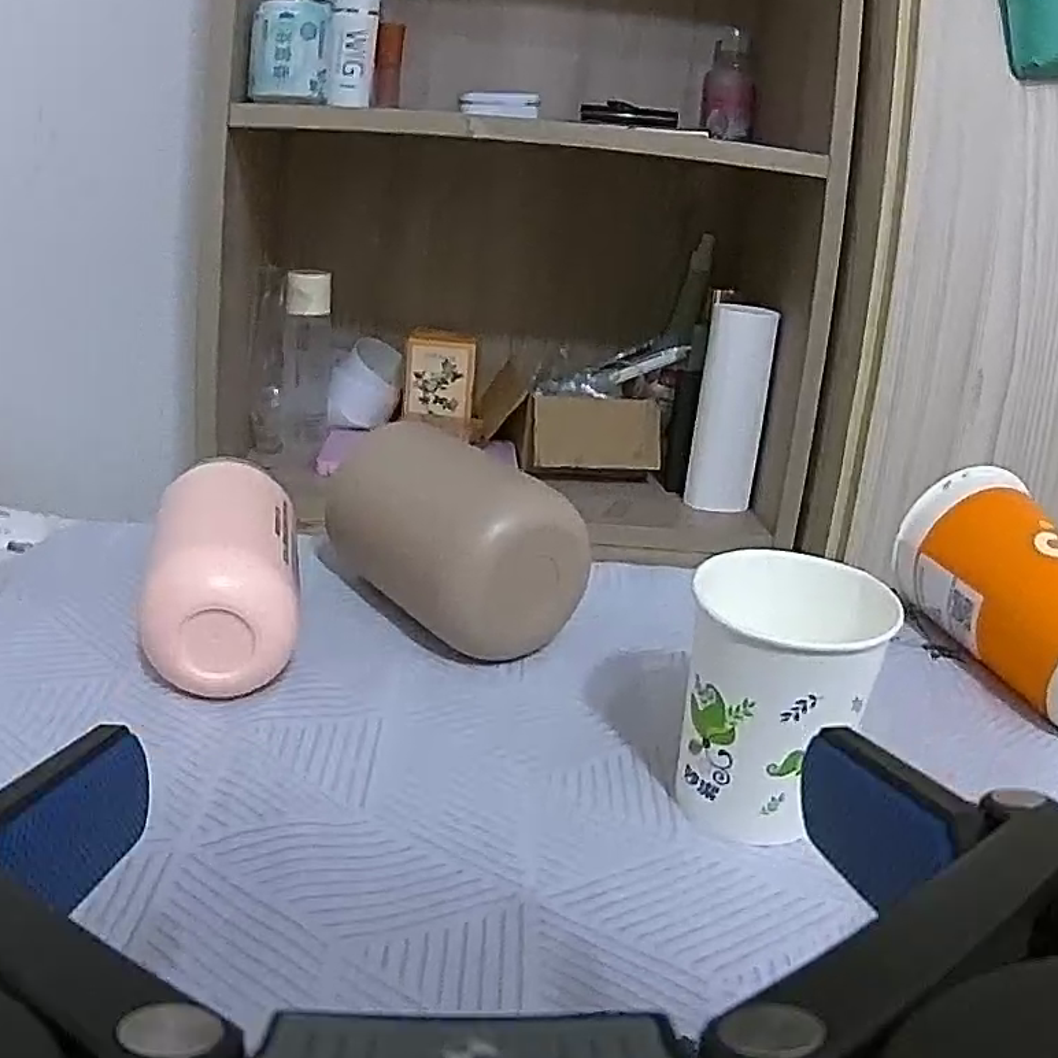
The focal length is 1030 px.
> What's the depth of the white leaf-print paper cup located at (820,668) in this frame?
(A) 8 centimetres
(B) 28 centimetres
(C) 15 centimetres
(B)
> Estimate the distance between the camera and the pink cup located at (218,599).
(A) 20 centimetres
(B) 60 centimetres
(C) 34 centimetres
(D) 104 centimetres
(C)
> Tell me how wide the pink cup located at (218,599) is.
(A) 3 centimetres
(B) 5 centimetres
(B)
